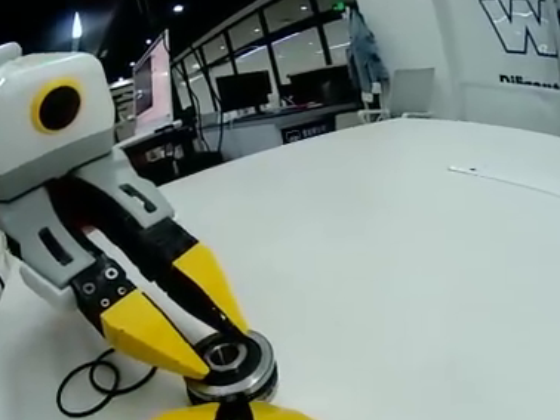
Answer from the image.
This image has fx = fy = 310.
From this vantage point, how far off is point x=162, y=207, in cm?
15.7 cm
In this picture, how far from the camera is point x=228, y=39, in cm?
407.8 cm
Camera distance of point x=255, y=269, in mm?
234 mm
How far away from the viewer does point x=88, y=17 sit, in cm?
66.2 cm
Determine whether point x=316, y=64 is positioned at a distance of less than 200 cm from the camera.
no
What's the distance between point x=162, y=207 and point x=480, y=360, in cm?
18.0 cm
